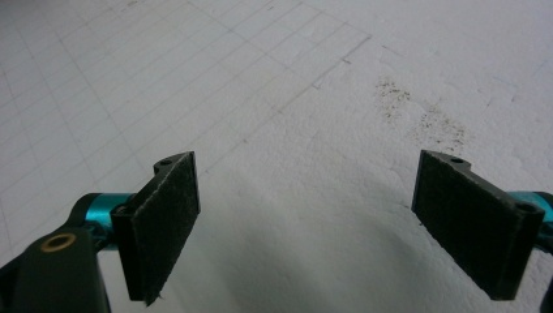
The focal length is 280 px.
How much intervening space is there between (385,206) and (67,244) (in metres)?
0.102

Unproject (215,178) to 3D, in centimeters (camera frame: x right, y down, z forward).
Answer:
(-2.8, 1.0, 13.4)

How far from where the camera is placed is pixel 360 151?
4.97 inches

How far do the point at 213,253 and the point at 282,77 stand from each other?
0.098 m

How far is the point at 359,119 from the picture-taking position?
0.135m

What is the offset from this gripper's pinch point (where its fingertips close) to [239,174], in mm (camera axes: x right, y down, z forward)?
(-26, 2, 20)

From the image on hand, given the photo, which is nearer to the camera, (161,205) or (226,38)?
(161,205)

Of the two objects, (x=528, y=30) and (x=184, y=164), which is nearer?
(x=184, y=164)

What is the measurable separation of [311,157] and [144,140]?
0.093 m

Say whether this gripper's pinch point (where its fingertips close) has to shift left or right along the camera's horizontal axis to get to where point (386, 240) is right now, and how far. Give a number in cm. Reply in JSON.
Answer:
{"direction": "right", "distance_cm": 3.3}

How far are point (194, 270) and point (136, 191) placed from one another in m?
0.052

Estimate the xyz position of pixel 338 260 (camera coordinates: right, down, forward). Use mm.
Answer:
(23, 39, 106)

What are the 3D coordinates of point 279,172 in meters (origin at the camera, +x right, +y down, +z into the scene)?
(0.002, 0.008, 0.129)

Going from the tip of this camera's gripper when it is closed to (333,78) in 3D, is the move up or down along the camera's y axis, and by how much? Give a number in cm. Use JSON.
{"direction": "up", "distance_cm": 4.8}

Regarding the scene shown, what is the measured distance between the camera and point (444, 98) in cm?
13.2

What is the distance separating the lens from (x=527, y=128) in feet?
0.383

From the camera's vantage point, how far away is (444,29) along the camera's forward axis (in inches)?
6.02

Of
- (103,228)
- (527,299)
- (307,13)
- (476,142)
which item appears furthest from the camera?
(307,13)

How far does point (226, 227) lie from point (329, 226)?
0.142 feet

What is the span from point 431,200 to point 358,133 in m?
0.052

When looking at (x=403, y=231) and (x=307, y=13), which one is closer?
(x=403, y=231)

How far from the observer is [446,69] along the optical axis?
0.457ft

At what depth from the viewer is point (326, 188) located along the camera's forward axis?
12.1 cm

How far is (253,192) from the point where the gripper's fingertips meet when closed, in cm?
2.5

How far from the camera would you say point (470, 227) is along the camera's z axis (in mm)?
71

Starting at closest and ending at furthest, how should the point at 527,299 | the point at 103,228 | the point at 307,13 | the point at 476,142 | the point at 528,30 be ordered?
the point at 103,228, the point at 527,299, the point at 476,142, the point at 528,30, the point at 307,13

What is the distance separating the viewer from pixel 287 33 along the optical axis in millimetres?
177
